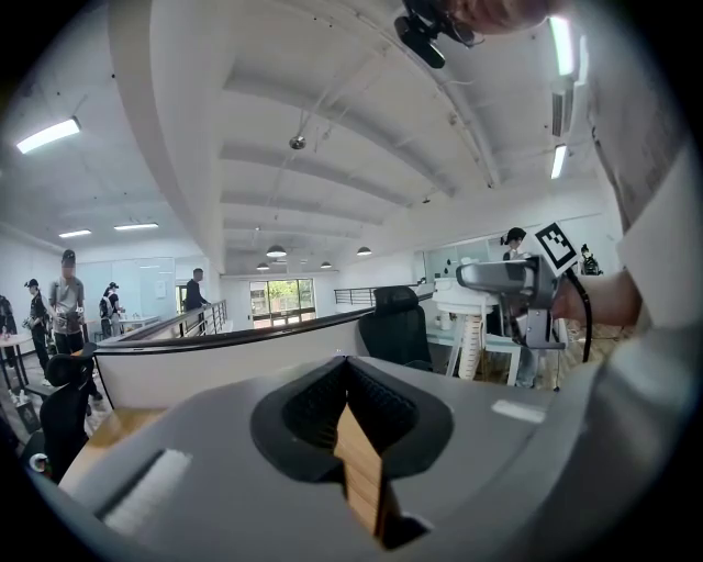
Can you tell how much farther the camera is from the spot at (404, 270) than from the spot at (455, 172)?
2.43 m
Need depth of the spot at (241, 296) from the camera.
5.79 m
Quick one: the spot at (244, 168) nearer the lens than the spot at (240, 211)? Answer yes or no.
yes
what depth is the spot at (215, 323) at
3.68 m
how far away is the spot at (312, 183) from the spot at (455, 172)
3.63 m
